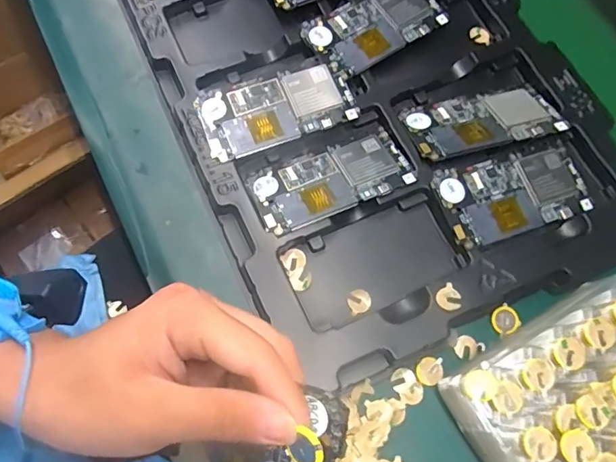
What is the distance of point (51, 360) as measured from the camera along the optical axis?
0.231 meters

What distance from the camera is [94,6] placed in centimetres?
46.7

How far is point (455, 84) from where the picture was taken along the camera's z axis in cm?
44.1

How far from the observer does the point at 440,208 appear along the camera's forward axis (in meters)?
0.386

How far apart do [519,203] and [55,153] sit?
785mm

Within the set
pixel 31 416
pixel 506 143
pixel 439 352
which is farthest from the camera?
pixel 506 143

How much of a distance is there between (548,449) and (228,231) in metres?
0.256

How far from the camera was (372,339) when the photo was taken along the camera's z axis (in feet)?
1.143

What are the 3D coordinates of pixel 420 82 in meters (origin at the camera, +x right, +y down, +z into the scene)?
(0.098, -0.129, 0.435)

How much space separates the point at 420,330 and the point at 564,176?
0.184 meters

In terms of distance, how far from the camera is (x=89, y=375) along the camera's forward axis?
0.705 ft

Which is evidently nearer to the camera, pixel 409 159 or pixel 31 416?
pixel 31 416

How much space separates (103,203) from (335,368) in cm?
72.0

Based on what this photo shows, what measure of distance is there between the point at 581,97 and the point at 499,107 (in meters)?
0.072

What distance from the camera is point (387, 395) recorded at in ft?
1.164

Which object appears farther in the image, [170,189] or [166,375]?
[170,189]

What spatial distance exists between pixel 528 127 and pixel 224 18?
0.284 m

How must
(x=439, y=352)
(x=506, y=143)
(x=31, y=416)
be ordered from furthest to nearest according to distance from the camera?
(x=506, y=143) → (x=439, y=352) → (x=31, y=416)

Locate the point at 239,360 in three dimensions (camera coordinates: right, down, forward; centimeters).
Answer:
(-3.2, 6.0, 22.3)

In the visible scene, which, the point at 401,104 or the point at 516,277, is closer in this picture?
the point at 516,277

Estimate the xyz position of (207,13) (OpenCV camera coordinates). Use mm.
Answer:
(-94, -202, 456)

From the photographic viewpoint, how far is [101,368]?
215 millimetres

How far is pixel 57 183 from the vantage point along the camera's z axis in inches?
35.15
